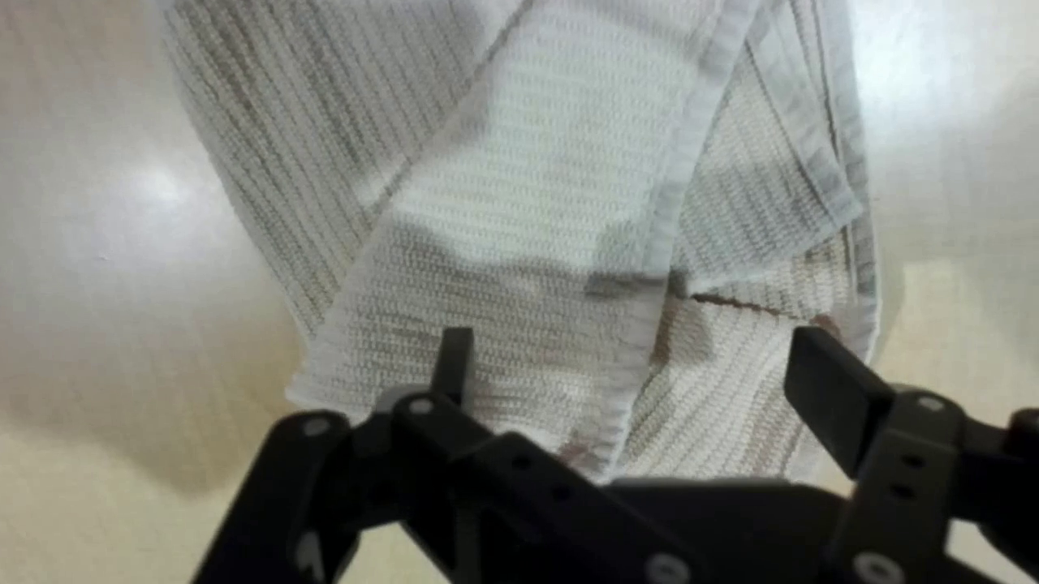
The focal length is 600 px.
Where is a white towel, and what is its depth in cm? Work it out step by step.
Location: (543, 228)
Edge pixels: (252, 240), (873, 240)
Size in pixels = 873 - 252 = 621 px
Physical size ≈ 23.6 cm
Depth = focal length · physical size / size in pixels = 600 · 23.6 / 621 = 22.8 cm
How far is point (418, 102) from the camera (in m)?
0.217
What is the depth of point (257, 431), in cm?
26.9
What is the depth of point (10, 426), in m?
0.273
